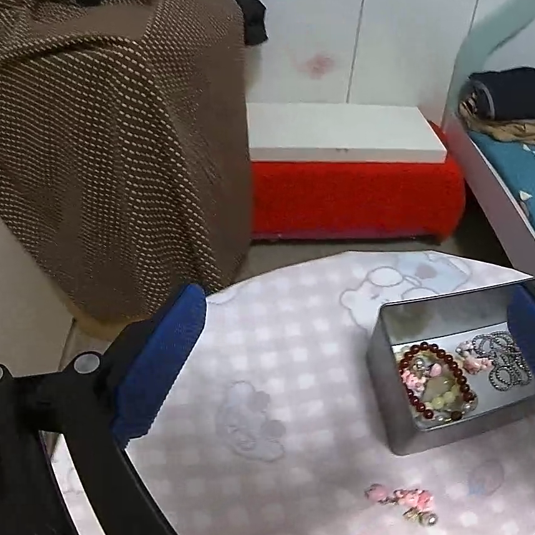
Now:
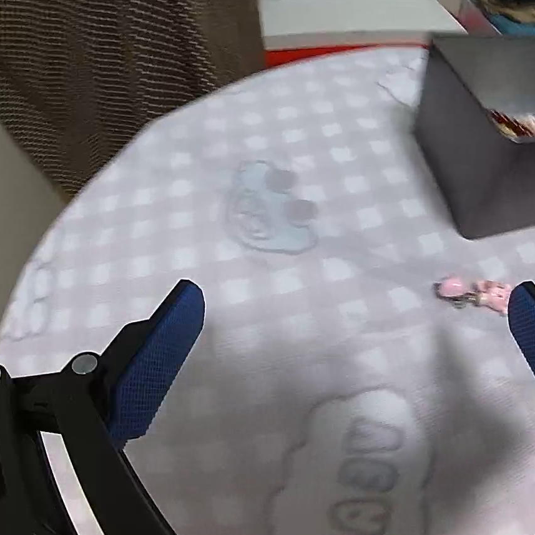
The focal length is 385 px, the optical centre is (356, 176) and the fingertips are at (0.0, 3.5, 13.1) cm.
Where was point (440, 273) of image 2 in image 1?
[371, 480]
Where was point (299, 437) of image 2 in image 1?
out of view
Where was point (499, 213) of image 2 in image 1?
[422, 438]
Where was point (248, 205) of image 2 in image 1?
[233, 420]
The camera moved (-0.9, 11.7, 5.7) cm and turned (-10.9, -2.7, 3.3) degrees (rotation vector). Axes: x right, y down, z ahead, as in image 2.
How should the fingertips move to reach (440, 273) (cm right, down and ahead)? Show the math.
In image 1: (371, 480)
Lens distortion: too large to triangulate
Depth ≈ 17.7 cm
Right of the camera ≈ 4.0 cm
Down from the camera ≈ 4.6 cm
From the fingertips = (right, down, depth) - fingertips = (4.0, 4.6, 17.7) - (0.0, 3.5, 13.1) = (4.0, 1.1, 4.6) cm
Would closing now pinch that exact spot? no
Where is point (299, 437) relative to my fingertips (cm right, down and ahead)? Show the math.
In image 1: out of view, so can't triangulate
Depth ≈ 12.2 cm
Right of the camera ≈ -2.2 cm
Down from the camera ≈ 10.0 cm
From the fingertips = (right, down, depth) - fingertips = (-2.2, 10.0, 12.2) - (0.0, 3.5, 13.1) = (-2.2, 6.5, -0.9) cm
Would closing now pinch that exact spot? no
